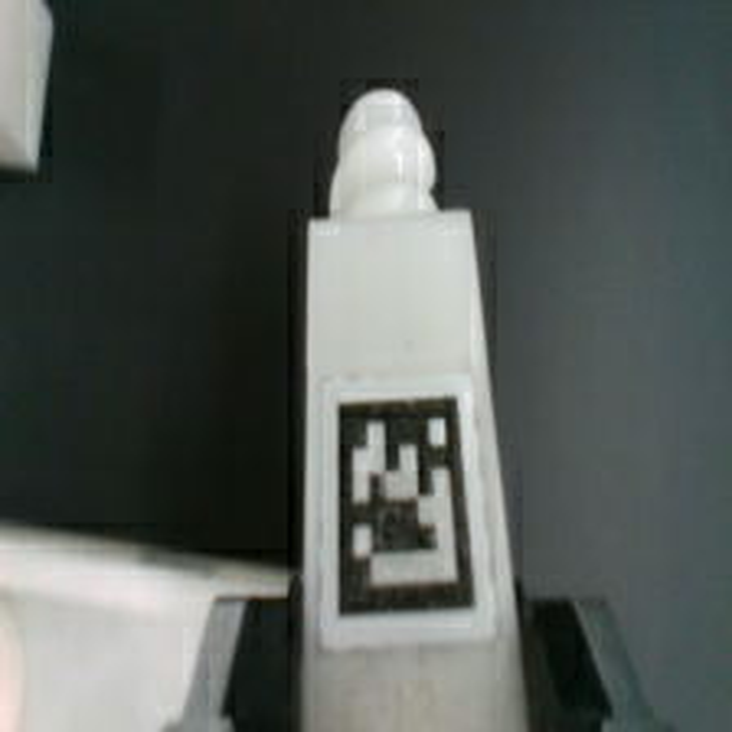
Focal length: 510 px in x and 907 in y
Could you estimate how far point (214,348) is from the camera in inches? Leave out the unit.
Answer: 6.7
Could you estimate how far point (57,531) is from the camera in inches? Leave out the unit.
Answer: 6.3
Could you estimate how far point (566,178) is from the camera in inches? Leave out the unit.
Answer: 7.4
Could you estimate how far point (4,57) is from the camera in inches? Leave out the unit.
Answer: 6.3
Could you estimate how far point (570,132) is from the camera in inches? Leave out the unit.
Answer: 7.5
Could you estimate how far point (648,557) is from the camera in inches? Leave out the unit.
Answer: 6.9
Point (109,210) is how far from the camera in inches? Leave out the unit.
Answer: 6.8
